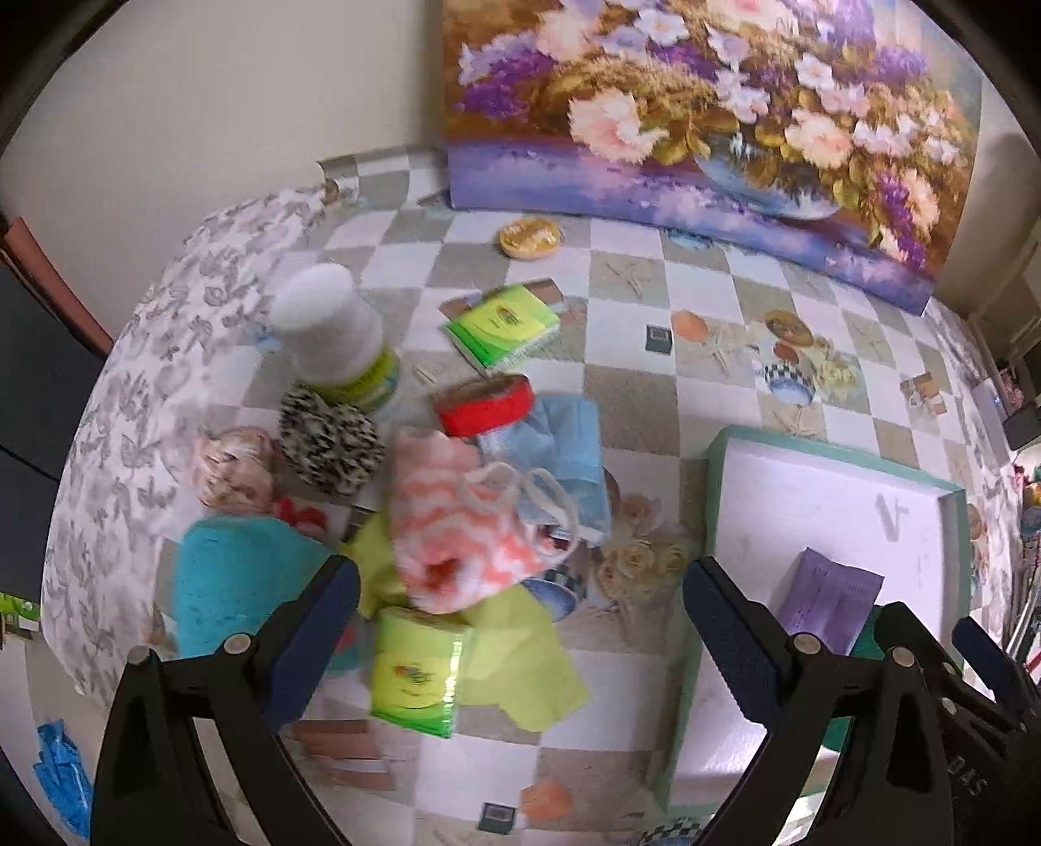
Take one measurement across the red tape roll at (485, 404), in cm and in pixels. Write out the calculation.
Real size ≈ 5.6 cm
Edge pixels: (438, 420), (531, 386)
Size in the image = √((531 - 438)² + (420 - 386)²) = 99 px
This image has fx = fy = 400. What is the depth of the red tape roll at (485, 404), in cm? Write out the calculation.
Depth = focal length · real size / size in the image = 400 · 5.6 / 99 = 22.6 cm
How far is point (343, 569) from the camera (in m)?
0.095
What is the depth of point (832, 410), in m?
0.248
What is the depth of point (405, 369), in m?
0.272
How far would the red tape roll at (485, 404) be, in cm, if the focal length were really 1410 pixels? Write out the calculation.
Depth = focal length · real size / size in the image = 1410 · 5.6 / 99 = 79.8 cm
